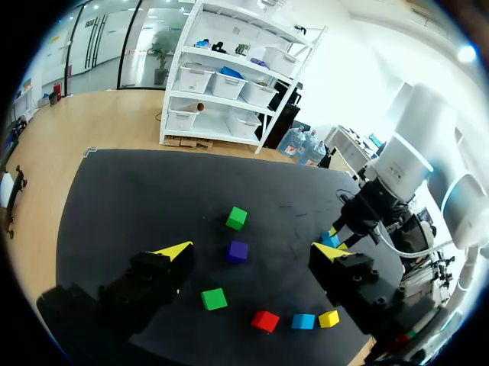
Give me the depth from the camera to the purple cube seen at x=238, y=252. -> The depth is 25.2 centimeters.
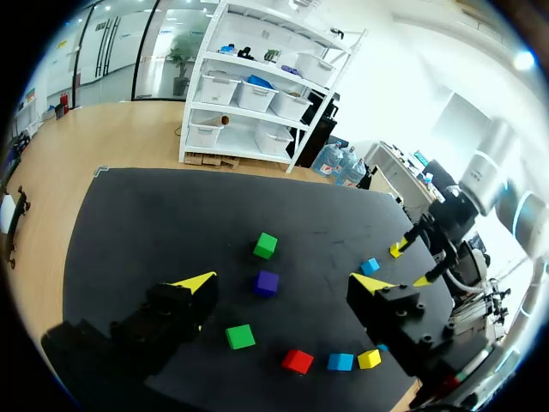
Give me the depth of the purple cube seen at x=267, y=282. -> The depth is 25.3 centimeters.
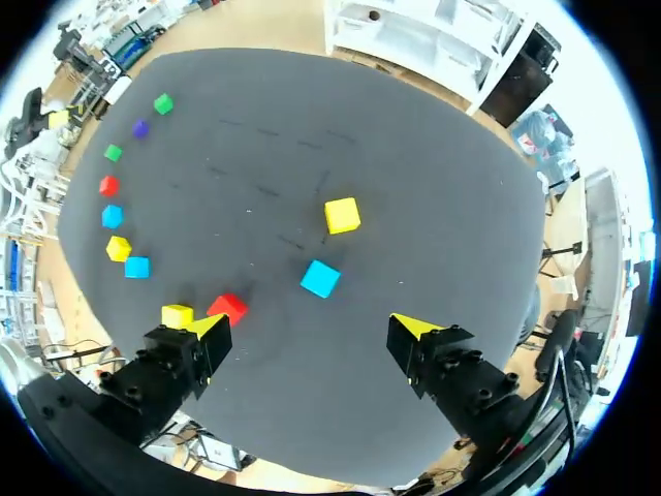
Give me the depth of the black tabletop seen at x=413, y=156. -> The depth is 27.0 centimeters.
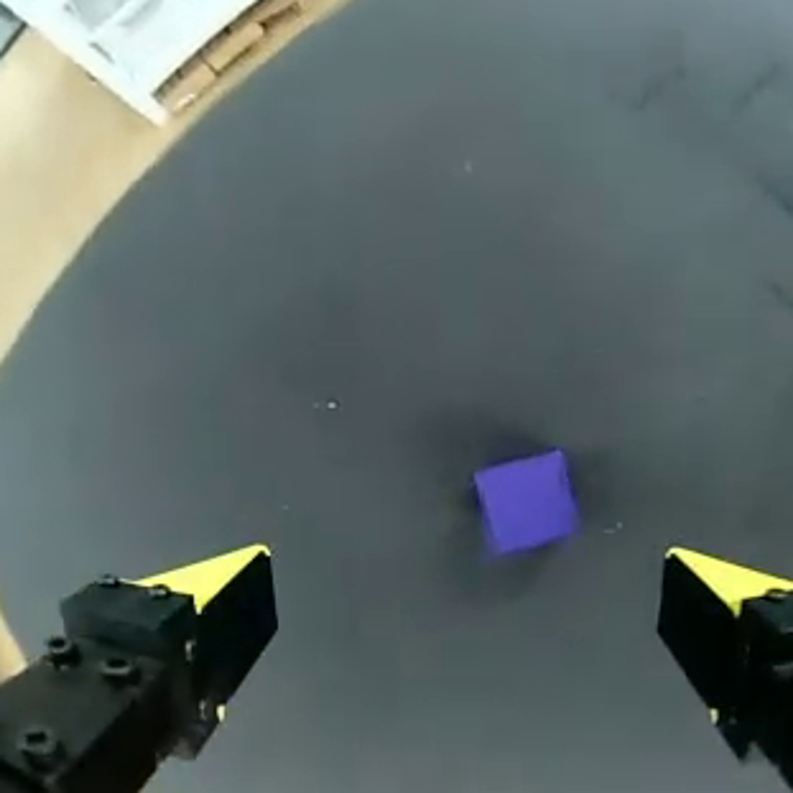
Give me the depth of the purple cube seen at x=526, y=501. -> The depth is 17.8 centimeters.
